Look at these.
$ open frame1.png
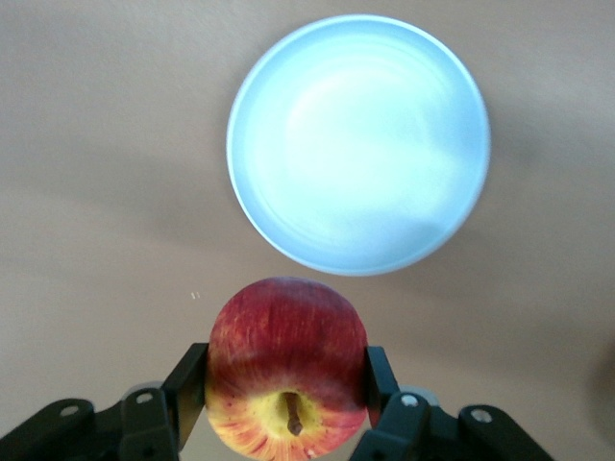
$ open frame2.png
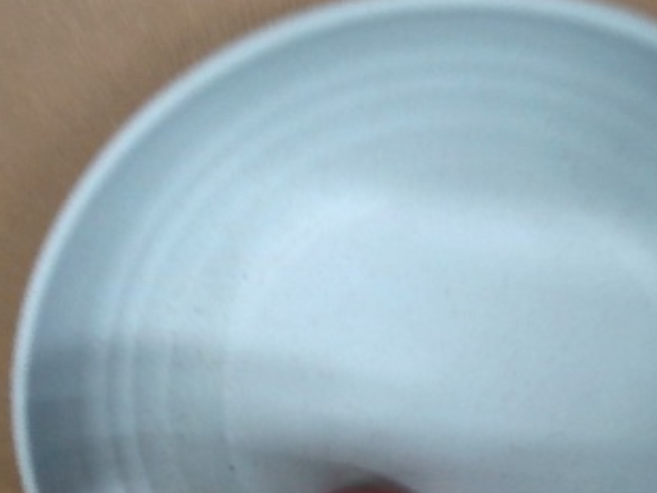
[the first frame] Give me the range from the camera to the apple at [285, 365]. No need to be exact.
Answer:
13cm
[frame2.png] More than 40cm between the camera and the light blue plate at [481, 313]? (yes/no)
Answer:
no
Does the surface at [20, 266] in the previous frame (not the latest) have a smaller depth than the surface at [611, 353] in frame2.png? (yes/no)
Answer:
no
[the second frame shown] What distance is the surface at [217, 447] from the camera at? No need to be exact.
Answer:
21cm
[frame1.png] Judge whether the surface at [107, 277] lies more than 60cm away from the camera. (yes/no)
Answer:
no
